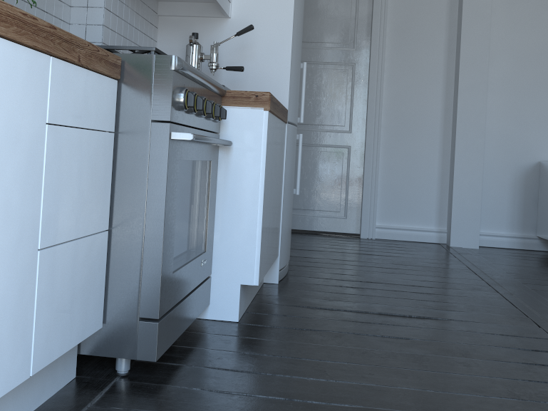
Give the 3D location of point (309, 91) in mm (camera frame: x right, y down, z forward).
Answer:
(310, -991, 5397)

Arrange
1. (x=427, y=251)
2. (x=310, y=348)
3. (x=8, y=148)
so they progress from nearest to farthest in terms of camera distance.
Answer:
(x=8, y=148)
(x=310, y=348)
(x=427, y=251)

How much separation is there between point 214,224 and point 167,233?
664mm

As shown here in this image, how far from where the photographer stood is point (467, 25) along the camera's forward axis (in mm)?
4978

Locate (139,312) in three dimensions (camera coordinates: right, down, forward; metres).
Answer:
(-0.37, 0.29, 1.73)

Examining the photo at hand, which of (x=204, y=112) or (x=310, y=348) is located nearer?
(x=204, y=112)

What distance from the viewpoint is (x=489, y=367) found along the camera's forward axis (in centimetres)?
207

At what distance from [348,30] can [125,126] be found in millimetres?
3992

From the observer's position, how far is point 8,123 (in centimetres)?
115

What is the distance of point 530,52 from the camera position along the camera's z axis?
5.13 m

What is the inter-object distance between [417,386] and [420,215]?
3.58 metres

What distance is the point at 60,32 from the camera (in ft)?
4.27

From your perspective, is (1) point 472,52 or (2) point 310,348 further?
(1) point 472,52

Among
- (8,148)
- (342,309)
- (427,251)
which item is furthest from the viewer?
(427,251)

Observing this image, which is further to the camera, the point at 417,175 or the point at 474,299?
the point at 417,175

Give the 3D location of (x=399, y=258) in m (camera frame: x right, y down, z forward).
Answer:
(0.85, 0.35, 4.34)

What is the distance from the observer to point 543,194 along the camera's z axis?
5.07m

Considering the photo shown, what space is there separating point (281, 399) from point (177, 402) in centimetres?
27

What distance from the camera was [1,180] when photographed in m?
1.14

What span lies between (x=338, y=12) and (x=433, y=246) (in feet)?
6.99

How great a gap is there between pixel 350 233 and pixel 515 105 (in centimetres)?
174

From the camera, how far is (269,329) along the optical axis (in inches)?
93.3

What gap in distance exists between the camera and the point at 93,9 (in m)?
2.46
